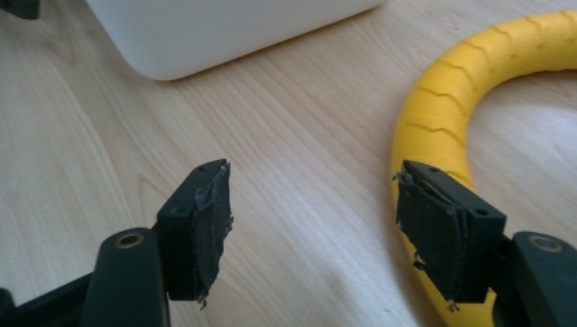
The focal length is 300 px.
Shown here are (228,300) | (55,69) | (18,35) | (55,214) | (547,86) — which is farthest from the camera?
(18,35)

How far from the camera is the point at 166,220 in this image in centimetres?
6.9

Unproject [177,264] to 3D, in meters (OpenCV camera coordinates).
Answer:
(-0.027, 0.024, 0.071)

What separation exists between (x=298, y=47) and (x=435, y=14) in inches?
5.21

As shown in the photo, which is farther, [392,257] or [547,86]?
[547,86]

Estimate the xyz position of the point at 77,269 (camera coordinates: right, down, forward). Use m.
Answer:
(-0.120, 0.061, 0.169)

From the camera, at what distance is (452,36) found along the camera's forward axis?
257 millimetres

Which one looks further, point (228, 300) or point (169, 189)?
point (169, 189)

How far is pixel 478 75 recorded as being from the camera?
0.181 m

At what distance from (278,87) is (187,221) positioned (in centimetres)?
17.9

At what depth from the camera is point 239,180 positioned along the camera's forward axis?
0.193m

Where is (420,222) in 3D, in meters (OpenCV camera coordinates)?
(0.039, 0.017, 0.088)

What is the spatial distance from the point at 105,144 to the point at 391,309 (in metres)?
0.211

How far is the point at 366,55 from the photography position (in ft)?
0.812

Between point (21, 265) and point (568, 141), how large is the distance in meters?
0.350

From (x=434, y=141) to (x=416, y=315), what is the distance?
90 mm

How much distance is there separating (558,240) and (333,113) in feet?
0.536

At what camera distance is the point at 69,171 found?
0.200 meters

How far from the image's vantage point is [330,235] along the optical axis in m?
0.174

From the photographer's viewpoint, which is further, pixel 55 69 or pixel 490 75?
pixel 55 69

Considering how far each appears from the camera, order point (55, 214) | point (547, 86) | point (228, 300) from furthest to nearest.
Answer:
point (547, 86)
point (55, 214)
point (228, 300)

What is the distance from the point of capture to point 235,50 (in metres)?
0.232

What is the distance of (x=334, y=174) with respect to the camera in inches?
7.62
